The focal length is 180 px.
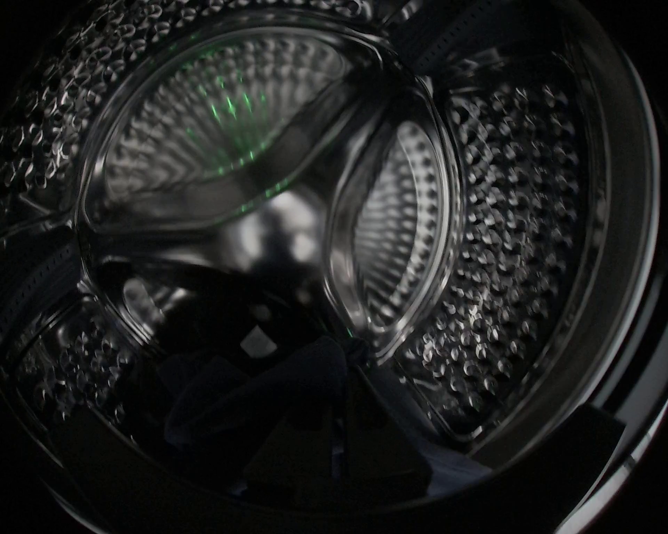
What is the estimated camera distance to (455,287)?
9.06 inches

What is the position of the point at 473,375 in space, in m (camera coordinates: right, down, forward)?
(0.170, 0.132, 0.162)

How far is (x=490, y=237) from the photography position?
0.181 meters

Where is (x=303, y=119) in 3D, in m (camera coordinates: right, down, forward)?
(-0.026, -0.128, 0.129)

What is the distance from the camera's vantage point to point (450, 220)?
0.780 feet

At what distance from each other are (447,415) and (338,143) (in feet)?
1.059

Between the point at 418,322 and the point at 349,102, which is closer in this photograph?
the point at 349,102

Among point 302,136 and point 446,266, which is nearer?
point 302,136

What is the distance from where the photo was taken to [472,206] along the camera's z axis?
199mm

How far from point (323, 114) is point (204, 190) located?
4.84 inches

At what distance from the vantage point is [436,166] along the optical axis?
0.703 ft

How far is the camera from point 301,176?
137mm

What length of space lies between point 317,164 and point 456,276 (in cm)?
23.8

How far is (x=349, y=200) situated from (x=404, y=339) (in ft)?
0.753

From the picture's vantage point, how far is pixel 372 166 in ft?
0.542

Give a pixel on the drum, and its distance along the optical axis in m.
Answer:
(487, 243), 0.187 m

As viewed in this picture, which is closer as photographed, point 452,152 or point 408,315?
point 452,152

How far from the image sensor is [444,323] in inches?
9.02
